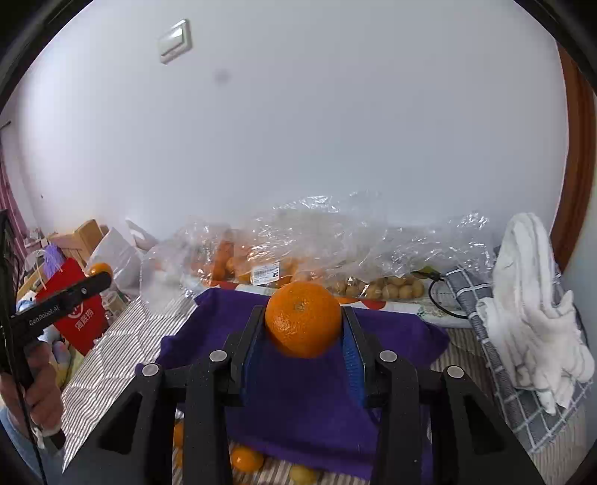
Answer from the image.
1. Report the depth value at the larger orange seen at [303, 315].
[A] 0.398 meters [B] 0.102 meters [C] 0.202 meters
B
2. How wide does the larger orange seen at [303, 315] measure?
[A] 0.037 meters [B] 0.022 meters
A
